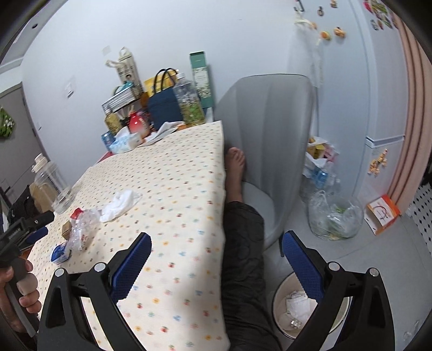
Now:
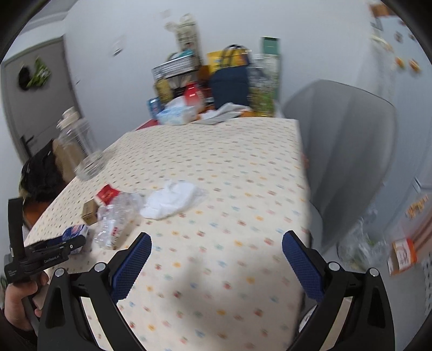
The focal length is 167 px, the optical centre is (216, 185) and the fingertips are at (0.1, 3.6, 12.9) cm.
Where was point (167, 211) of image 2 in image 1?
[115, 213]
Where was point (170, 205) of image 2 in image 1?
[117, 208]
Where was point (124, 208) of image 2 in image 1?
[88, 220]
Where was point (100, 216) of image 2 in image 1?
[73, 229]
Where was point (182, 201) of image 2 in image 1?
[124, 203]
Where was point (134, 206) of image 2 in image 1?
[95, 217]
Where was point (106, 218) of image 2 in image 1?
[76, 229]
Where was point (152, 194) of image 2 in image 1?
[107, 205]
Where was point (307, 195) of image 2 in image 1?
[219, 177]
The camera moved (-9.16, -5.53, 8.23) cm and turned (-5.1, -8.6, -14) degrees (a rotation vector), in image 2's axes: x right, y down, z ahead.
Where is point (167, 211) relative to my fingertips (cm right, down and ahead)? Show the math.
In image 1: (115, 213)
Lens distortion: large, but it has little effect on this depth
Corrected for the turn = (115, 213) rotated by (5.1, 8.6, 14) degrees = (145, 176)
Shift in y = 176 − 211 = -35 px
Pixels from centre = 176 − 185 = -9 px
Depth = (focal length × move down − pixels from centre × move ahead) ÷ shift = (167 × (-5.53) − (-9) × 8.23) ÷ (-35) = (-923.51 − (-74.07)) ÷ (-35) = -849.44 ÷ (-35) = 24.3 cm
Right of the camera ≈ -7.4 cm
Down from the camera ≈ 4.0 cm
From the fingertips = (right, down, depth) − fingertips = (-7.4, 4.0, 24.3) − (0.1, 3.6, 12.9) = (-7.5, 0.4, 11.4) cm
Between the fingers? no
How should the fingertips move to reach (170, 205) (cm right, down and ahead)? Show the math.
In image 1: (117, 208)
Lens distortion: large, but it has little effect on this depth
Corrected for the turn = (117, 208) rotated by (5.1, 8.6, 14) degrees = (148, 172)
Shift in y = 172 − 205 = -33 px
Pixels from centre = 172 − 185 = -13 px
Depth = (focal length × move down − pixels from centre × move ahead) ÷ shift = (167 × (-5.53) − (-13) × 8.23) ÷ (-33) = (-923.51 − (-106.99)) ÷ (-33) = -816.52 ÷ (-33) = 24.7 cm
Right of the camera ≈ -7.0 cm
Down from the camera ≈ 3.2 cm
From the fingertips = (right, down, depth) − fingertips = (-7.0, 3.2, 24.7) − (0.1, 3.6, 12.9) = (-7.1, -0.4, 11.8) cm
Between the fingers? no
